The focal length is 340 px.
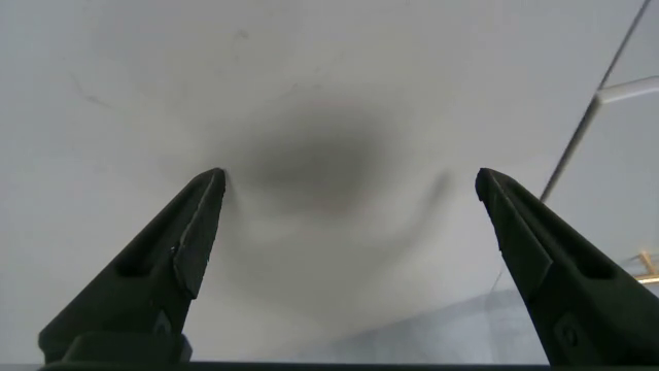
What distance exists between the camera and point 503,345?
580mm

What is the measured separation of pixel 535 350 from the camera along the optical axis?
0.564m
